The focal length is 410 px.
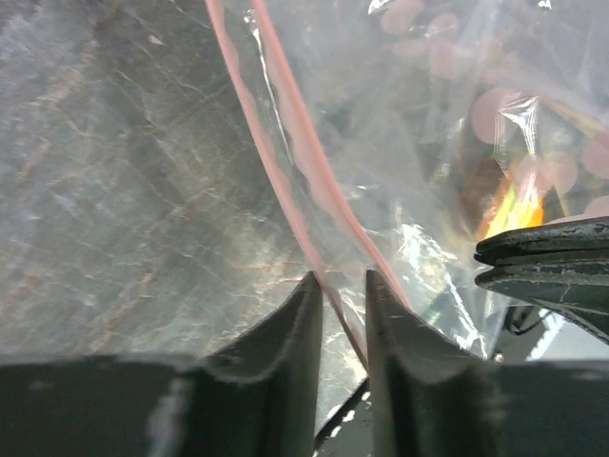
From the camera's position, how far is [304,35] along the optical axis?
8.82 inches

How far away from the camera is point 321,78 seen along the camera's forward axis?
0.755 feet

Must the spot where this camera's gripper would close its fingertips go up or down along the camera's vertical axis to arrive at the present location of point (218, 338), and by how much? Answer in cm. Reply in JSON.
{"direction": "down", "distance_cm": 3.8}

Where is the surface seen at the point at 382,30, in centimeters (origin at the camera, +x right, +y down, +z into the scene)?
(4.7, -12.0, 24.6)

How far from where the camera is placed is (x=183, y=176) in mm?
204

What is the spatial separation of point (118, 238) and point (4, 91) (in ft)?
0.230

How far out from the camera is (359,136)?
9.72 inches

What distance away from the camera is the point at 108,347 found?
0.647ft

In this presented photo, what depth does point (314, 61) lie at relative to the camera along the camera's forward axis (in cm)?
22.8

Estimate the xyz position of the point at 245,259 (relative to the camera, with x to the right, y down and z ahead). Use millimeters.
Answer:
(-30, 16, 222)

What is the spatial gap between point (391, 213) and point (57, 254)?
18.0 centimetres

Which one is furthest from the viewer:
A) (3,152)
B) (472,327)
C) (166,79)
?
(472,327)

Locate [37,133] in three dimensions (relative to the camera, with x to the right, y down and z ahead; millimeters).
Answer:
(-108, -38, 178)

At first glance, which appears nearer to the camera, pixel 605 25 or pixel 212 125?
pixel 212 125

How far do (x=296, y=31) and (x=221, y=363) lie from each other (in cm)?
19.6

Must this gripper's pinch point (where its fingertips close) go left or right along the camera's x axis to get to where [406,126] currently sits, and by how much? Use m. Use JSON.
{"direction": "right", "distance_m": 0.053}

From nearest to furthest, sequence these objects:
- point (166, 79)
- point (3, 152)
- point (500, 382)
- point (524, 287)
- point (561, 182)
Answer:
point (500, 382), point (524, 287), point (3, 152), point (166, 79), point (561, 182)

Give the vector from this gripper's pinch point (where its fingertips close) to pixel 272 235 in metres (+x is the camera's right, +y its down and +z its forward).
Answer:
(-0.031, -0.015, 0.078)

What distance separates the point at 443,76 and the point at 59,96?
0.732ft

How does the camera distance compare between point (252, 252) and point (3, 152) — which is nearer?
point (3, 152)

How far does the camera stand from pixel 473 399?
1.20 inches

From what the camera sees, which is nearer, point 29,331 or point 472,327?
point 29,331

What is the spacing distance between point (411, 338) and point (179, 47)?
0.175m

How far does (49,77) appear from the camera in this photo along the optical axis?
178 millimetres

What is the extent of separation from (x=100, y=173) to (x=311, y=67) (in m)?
0.119

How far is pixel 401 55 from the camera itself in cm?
25.4

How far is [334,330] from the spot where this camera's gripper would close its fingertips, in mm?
111
